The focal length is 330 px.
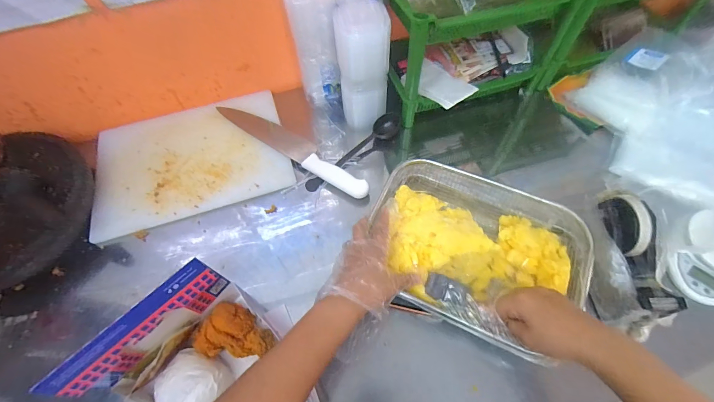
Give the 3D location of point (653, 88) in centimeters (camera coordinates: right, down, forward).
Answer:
(54.1, -20.5, 59.4)

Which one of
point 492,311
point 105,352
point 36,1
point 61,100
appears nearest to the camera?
point 105,352

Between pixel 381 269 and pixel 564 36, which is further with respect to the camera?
pixel 564 36

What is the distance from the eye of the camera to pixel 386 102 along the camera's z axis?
0.611 m

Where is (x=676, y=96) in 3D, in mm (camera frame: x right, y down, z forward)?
(585, -191, 598)

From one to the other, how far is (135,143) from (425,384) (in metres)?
0.643

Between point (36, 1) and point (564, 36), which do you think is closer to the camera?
point (36, 1)

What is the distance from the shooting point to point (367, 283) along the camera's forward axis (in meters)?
0.372

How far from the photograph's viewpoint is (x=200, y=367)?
405mm

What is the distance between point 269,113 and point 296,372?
51.1 cm

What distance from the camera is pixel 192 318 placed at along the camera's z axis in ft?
1.375

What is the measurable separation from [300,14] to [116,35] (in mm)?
286

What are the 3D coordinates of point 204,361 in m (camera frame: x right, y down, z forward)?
(-0.192, 0.202, 0.412)

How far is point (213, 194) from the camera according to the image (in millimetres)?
564

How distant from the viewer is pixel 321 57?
1.873ft

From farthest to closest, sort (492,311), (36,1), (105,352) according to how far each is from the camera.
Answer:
(36,1) > (492,311) > (105,352)

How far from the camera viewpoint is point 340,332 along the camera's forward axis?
1.101ft

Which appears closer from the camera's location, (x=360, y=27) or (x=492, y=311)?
(x=492, y=311)

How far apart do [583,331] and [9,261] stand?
2.420ft

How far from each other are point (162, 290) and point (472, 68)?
629 mm

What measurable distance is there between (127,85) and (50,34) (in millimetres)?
110

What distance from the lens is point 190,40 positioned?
551 mm

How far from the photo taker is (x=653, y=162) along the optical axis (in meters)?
0.551
